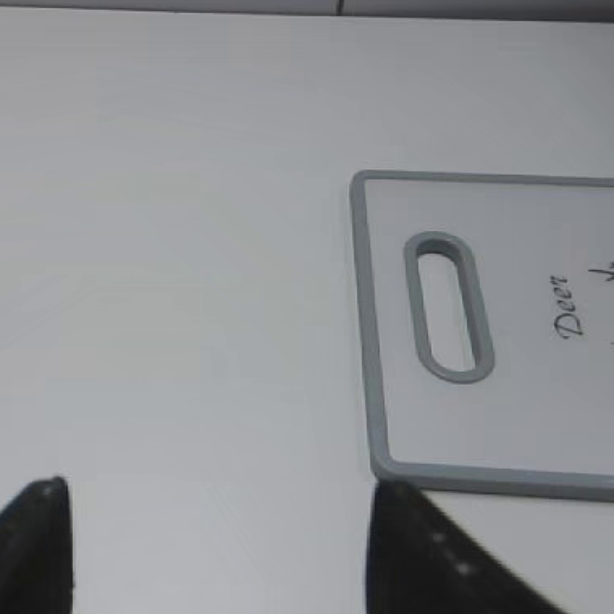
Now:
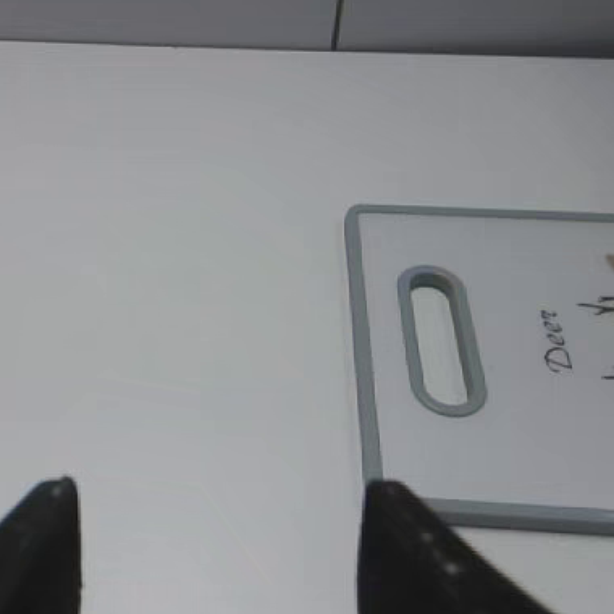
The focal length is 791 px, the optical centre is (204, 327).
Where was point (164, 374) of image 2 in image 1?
[165, 341]
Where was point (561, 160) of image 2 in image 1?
[572, 125]
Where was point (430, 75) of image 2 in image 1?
[438, 39]
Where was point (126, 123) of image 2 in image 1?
[127, 89]
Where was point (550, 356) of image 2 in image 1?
[559, 322]
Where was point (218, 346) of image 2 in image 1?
[221, 313]
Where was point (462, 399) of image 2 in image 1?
[470, 366]
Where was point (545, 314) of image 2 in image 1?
[555, 280]
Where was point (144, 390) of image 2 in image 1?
[146, 357]
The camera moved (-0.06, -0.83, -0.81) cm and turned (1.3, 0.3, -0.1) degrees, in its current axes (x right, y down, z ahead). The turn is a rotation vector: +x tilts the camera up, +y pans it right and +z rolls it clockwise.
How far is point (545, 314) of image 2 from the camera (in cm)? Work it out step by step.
Match in image 1: (555, 280)
Lens distortion: small
With the camera's turn undone = (555, 280) rotated by (-1.3, -0.3, 0.1) degrees = (550, 299)
Shift in y = 299 - 314 = -15 px
Pixels from centre = 299 - 327 = -28 px
Depth = (focal length * move down - pixels from centre * move ahead) / shift = (791 * (-0.83) - (-28) * (-0.81)) / (-15) = (-656.53 - 22.68) / (-15) = -679.21 / (-15) = 45.3 cm
